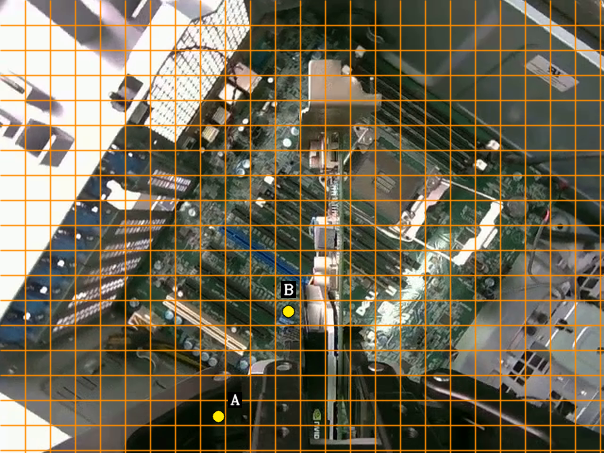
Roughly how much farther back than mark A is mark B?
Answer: 0.249 m
